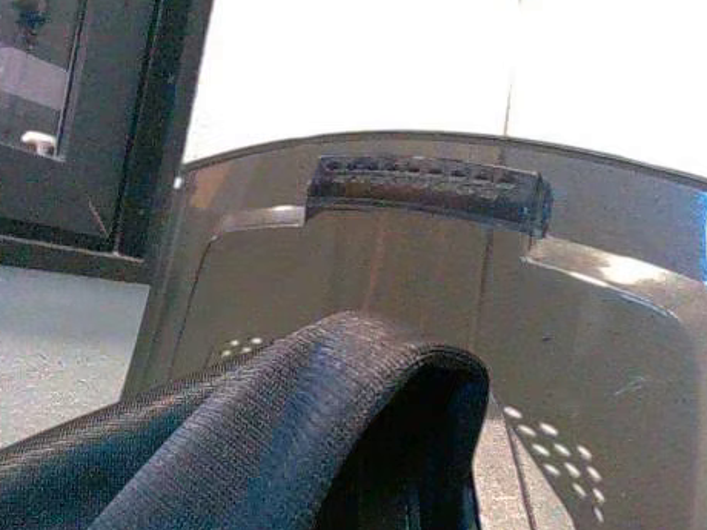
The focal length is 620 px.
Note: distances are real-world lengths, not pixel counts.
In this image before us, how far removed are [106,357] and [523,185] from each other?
44.6 cm

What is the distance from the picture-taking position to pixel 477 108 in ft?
1.91

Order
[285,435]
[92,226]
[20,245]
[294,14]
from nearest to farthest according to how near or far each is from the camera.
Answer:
[285,435] → [20,245] → [92,226] → [294,14]

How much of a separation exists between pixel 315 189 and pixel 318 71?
0.30m

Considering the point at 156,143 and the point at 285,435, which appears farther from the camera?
the point at 156,143

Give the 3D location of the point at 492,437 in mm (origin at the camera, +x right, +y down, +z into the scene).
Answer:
(18, 22, 78)

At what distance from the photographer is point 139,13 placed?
649 millimetres

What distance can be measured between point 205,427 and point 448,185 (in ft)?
1.00

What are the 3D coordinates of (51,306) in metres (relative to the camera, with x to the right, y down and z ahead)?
(-0.267, 0.037, 0.545)

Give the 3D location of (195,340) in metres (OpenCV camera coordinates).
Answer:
(-0.112, 0.054, 0.440)

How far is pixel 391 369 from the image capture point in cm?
6.8

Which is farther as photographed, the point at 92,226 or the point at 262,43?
the point at 262,43

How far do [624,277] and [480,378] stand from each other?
258mm

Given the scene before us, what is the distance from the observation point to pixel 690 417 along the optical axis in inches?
10.63

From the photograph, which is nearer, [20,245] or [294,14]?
[20,245]

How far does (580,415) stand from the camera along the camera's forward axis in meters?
0.29

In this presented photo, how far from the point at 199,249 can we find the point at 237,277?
0.04 m

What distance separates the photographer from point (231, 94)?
72.5 centimetres

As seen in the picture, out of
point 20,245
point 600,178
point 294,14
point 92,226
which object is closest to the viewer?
point 600,178

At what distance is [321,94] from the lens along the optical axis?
2.180 ft

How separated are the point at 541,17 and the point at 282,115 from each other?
0.28 meters

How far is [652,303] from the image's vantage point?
29.0 centimetres

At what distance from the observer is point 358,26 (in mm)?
652
